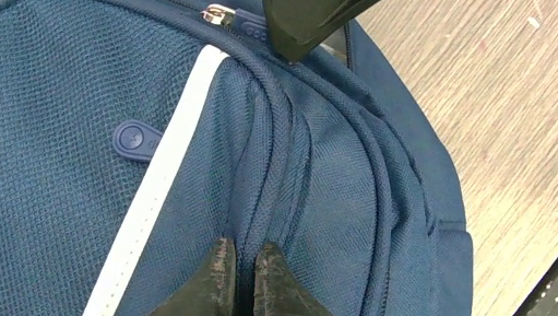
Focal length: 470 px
Input: Which is the more distant of pixel (458, 42) and pixel (169, 235)?
Output: In terms of distance to the camera, between pixel (458, 42) and pixel (169, 235) the larger belongs to pixel (458, 42).
Input: Camera distance of pixel (60, 137)?
Output: The depth of pixel (60, 137) is 15.5 cm.
Input: Find the distance between pixel (549, 93) and the camera.
Output: In this image, the depth of pixel (549, 93) is roughly 30.9 cm.
